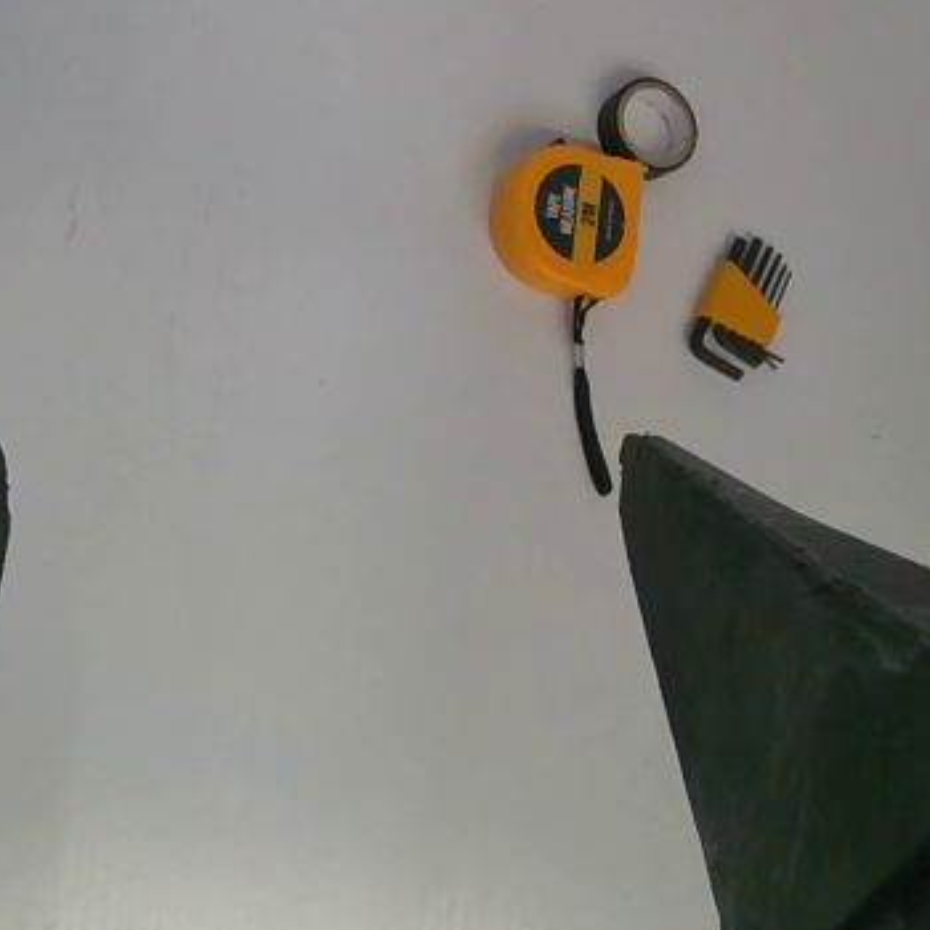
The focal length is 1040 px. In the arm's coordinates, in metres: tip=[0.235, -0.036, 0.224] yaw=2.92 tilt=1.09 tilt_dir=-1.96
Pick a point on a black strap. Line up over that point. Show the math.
Black strap: at (580, 304)
Going straight down, the gripper lands at: (129, 506)
Gap right in the image ≈ 0.176 m
Gap up in the image ≈ 0.080 m
Image right, in the arm's axes = (cos(yaw), sin(yaw)) = (cos(2.92), sin(2.92)) = (-0.976, 0.220)
Image up, in the arm's axes = (-sin(yaw), cos(yaw)) = (-0.220, -0.976)
Move = gap right × image right + gap up × image up = 0.176 × (-0.976, 0.220) + 0.080 × (-0.220, -0.976) = (-0.189, -0.039) m
Goal = tip + move = (0.235, -0.036) + (-0.189, -0.039) = (0.046, -0.075) m
Length of the move = √((-0.189)² + (-0.039)²) = 0.193 m
Lined up to begin with (within 0.02 m)? 0.193 ≥ 0.02, so no
